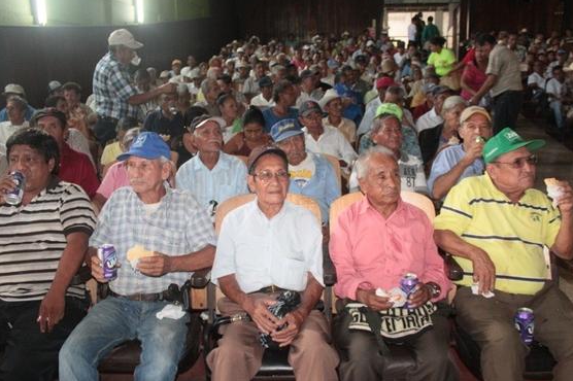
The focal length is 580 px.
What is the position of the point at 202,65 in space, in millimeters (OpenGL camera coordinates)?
(-1556, 2320, -10805)

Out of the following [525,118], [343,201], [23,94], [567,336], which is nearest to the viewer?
[567,336]

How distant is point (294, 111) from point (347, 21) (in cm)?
1516

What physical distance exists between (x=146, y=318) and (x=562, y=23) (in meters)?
19.8

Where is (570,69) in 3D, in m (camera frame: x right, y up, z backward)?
(4.77, 2.03, -9.74)

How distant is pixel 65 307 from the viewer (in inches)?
100

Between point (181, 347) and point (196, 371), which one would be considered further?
point (196, 371)

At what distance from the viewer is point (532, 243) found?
2.54 meters

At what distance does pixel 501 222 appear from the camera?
255 centimetres

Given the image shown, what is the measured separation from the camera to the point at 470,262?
2573 millimetres

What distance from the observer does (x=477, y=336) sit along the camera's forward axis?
2.34 meters

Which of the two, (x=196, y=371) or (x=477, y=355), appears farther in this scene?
(x=196, y=371)

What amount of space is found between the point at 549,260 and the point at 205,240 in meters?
1.55

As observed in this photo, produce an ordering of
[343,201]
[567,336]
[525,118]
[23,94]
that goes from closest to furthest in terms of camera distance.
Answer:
1. [567,336]
2. [343,201]
3. [23,94]
4. [525,118]

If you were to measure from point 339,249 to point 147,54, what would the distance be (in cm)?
968

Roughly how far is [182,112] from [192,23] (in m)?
9.32

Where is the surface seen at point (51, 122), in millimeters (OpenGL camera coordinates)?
(-1351, 393, -3350)

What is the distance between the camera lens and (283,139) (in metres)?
3.63

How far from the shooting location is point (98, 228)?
105 inches

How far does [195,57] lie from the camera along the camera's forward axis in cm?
1520

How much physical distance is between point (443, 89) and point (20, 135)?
407 centimetres

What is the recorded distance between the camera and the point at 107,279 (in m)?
2.38

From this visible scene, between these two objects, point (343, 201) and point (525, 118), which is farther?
point (525, 118)
